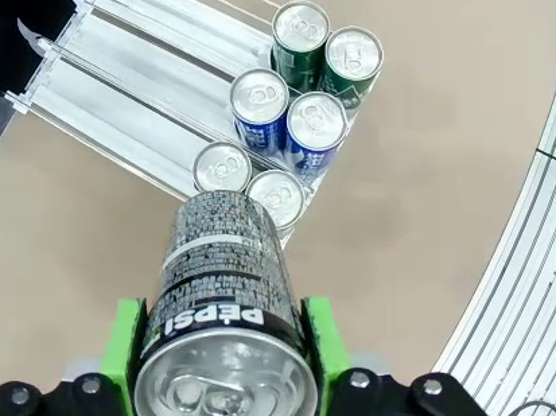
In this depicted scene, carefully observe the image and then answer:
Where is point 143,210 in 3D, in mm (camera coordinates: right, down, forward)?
(-153, 4, 538)

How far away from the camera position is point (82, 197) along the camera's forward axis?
1.765 ft

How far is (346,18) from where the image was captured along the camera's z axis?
55.9 cm

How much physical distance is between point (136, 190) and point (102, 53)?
179mm

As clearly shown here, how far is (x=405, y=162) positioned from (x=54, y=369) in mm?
483

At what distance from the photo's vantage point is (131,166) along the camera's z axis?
1.765 feet

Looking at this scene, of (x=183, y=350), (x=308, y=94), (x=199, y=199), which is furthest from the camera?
(x=308, y=94)

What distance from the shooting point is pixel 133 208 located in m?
0.54

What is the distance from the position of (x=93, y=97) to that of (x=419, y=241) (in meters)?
0.42

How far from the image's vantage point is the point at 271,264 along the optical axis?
6.05 inches

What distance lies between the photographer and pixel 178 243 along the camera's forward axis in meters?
0.16

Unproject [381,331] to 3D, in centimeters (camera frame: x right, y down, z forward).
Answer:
(11.8, 14.0, 52.8)

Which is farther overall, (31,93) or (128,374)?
(31,93)

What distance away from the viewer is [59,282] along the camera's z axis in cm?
52.9

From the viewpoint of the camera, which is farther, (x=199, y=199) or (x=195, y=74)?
(x=195, y=74)

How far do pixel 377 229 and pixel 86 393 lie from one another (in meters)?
0.47

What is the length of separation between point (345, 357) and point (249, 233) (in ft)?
0.20

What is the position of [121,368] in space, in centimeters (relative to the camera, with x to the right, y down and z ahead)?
(-3.8, 4.1, 11.2)

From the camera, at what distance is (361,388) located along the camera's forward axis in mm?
105

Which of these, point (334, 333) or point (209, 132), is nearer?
point (334, 333)

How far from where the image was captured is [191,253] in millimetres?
150

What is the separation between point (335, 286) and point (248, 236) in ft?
1.26

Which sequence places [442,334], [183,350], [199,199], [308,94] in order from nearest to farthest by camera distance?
[183,350] < [199,199] < [308,94] < [442,334]
